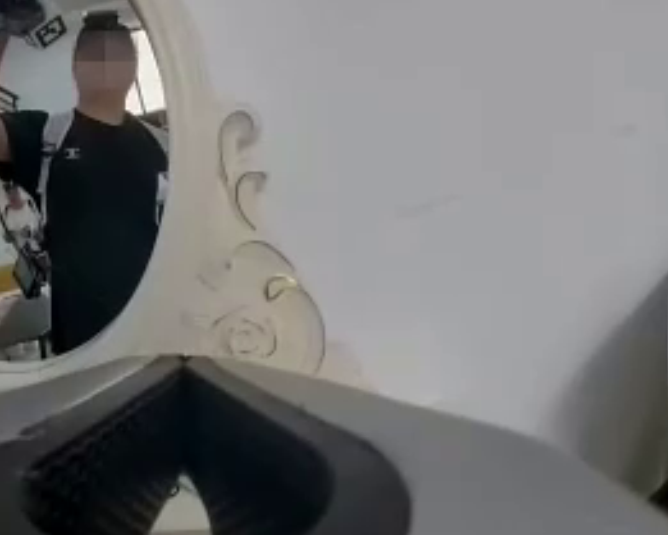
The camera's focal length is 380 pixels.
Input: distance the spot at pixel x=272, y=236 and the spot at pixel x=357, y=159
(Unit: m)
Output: ~0.122 m
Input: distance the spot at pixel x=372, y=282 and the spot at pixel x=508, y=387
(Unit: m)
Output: ~0.300 m
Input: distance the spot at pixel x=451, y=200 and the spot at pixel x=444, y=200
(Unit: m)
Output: ~0.011 m
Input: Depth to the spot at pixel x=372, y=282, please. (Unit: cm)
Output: ~45.2 cm
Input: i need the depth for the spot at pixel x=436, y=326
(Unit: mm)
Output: ~506 mm
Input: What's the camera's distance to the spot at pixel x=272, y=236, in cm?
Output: ~38.5 cm
